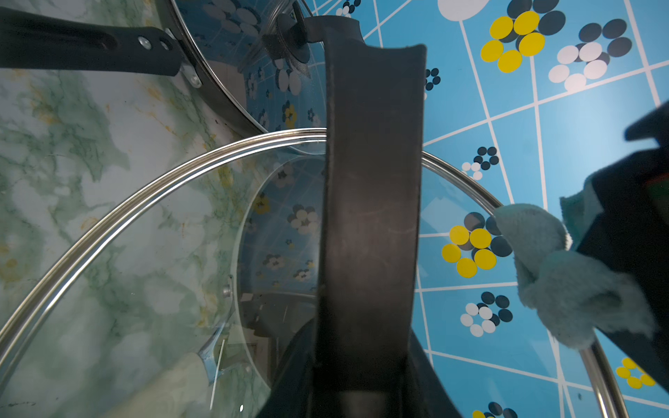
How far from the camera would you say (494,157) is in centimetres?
39.8

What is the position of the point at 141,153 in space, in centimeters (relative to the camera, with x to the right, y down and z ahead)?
(-21.9, -5.1, 24.6)

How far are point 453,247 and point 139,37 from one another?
0.48 meters

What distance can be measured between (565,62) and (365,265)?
1.576ft

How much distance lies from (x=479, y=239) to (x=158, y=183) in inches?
17.48

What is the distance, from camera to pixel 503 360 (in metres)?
0.40

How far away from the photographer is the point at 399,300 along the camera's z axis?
0.08 metres

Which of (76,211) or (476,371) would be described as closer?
(76,211)

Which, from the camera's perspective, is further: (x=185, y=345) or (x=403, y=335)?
(x=185, y=345)

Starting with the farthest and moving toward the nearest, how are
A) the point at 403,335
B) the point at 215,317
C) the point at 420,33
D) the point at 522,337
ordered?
the point at 420,33
the point at 522,337
the point at 215,317
the point at 403,335

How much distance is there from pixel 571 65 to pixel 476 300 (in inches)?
14.79

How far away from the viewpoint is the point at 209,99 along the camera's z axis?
26.4 centimetres

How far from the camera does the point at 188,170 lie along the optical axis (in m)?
0.14

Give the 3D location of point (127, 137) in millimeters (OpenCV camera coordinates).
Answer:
(-226, -65, 239)

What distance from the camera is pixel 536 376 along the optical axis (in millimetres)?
374

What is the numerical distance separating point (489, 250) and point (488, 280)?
1.91 inches

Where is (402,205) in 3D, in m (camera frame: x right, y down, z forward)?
(0.018, 0.000, 0.078)

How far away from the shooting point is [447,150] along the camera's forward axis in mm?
433

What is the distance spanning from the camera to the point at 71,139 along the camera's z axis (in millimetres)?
203

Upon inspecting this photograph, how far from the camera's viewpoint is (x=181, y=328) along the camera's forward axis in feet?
0.81

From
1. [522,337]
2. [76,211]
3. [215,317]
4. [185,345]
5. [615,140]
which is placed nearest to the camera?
[76,211]

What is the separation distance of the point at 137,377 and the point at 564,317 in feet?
1.04

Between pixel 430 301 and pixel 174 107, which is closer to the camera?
pixel 174 107
